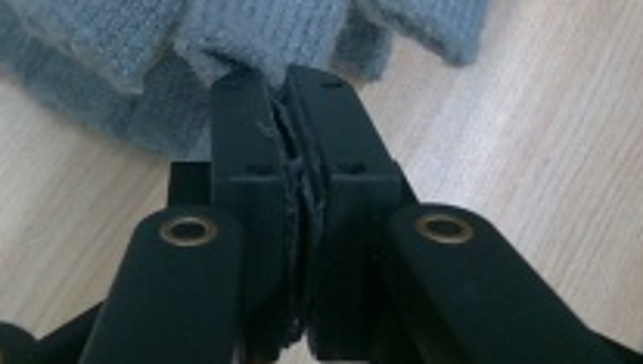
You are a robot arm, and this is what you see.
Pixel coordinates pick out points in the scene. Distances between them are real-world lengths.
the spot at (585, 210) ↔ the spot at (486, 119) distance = 0.034 meters
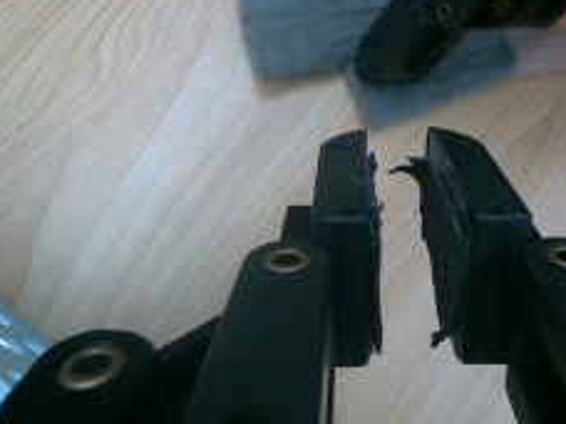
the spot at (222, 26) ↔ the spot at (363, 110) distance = 0.069 meters
